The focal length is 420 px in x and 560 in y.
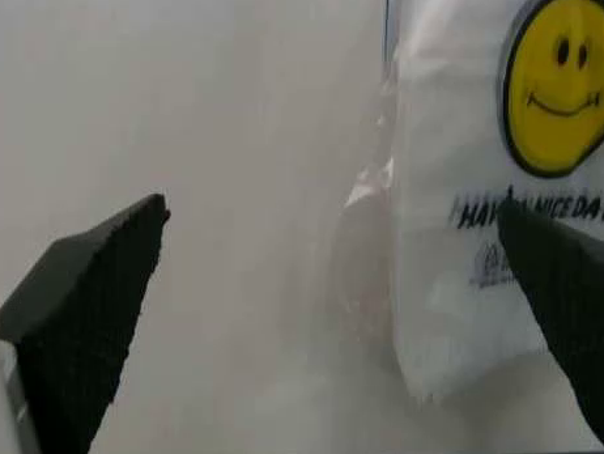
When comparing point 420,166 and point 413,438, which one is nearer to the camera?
point 420,166

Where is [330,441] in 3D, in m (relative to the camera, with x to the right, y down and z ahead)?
(0.028, 0.164, 0.435)

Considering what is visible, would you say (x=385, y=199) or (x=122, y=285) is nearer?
(x=122, y=285)

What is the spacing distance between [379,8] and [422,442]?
0.337 meters

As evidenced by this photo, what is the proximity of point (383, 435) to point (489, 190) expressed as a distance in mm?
231

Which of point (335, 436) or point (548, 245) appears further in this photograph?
point (335, 436)

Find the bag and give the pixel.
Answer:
(539, 130)

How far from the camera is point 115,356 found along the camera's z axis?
9.5 centimetres

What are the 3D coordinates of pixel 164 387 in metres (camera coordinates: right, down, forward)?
(-0.127, 0.110, 0.386)

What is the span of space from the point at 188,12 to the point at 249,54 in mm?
49

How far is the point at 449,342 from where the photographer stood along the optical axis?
31.3cm

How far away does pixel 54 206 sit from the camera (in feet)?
1.063

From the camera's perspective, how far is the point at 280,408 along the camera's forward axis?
415 mm

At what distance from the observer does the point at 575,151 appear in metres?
0.355

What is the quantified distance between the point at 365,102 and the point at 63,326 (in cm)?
30.2

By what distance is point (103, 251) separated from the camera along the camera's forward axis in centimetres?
9.0

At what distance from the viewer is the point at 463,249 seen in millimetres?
316

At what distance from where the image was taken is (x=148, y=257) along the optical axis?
0.110 meters
